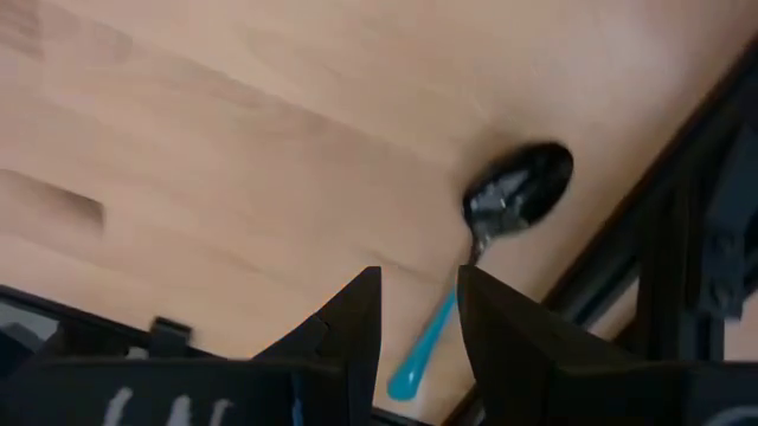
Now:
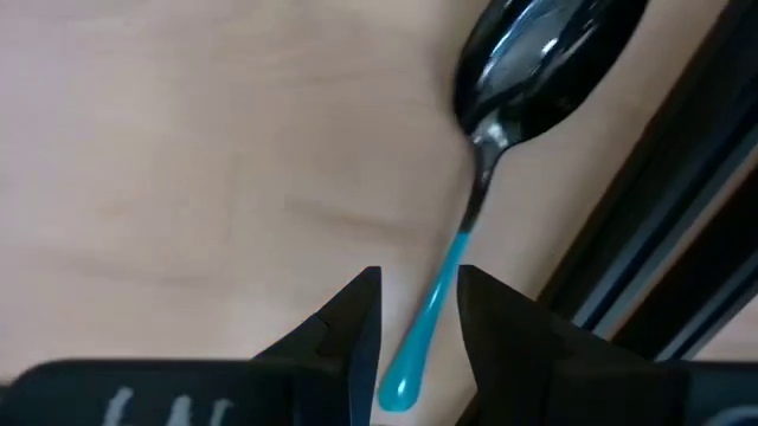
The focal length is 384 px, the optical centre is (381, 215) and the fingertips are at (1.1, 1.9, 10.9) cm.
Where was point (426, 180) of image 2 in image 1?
[440, 248]
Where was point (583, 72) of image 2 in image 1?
[537, 209]
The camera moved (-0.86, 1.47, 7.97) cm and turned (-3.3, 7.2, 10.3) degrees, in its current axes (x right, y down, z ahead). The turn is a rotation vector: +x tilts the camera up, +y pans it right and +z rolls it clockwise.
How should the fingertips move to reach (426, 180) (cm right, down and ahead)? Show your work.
In image 1: (440, 248)
Lens distortion: small
With the camera's turn undone = (440, 248) rotated by (3.3, -7.2, -10.3) degrees = (394, 219)
Parallax in y = 219 - 180 = 39 px
Pixels from centre = 219 - 215 = 4 px
Depth = (focal length · move down - pixels from centre · move ahead) / parallax = (384 · 1.47 - 4 · 7.97) / 39 = (564.48 - 31.88) / 39 = 532.6 / 39 = 13.7 cm
Right of the camera = (x - centre x) · depth / focal length = (426 - 381) · 13.7 / 384 = 1.6 cm
Down from the camera = (y - centre y) · depth / focal length = (180 - 215) · 13.7 / 384 = -1.2 cm
From the fingertips = (right, down, depth) - fingertips = (1.6, -1.2, 13.7) - (1.1, 1.9, 10.9) = (0.5, -3.1, 2.8) cm
Is that point where the fingertips would close? no
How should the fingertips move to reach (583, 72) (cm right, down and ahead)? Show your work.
In image 1: (537, 209)
Lens distortion: small
With the camera's turn undone = (537, 209) rotated by (3.3, -7.2, -10.3) degrees = (479, 165)
Parallax in x = 479 - 583 = -104 px
Pixels from centre = 479 - 381 = 98 px
Depth = (focal length · move right - pixels from centre · move ahead) / parallax = (384 · (-0.86) - 98 · 7.97) / (-104) = (-330.24 - 781.06) / (-104) = -1111.3 / (-104) = 10.7 cm
Right of the camera = (x - centre x) · depth / focal length = (583 - 381) · 10.7 / 384 = 5.6 cm
Down from the camera = (y - centre y) · depth / focal length = (72 - 215) · 10.7 / 384 = -4.0 cm
From the fingertips = (right, down, depth) - fingertips = (5.6, -4.0, 10.7) - (1.1, 1.9, 10.9) = (4.5, -5.9, -0.2) cm
Is that point where the fingertips would close? no
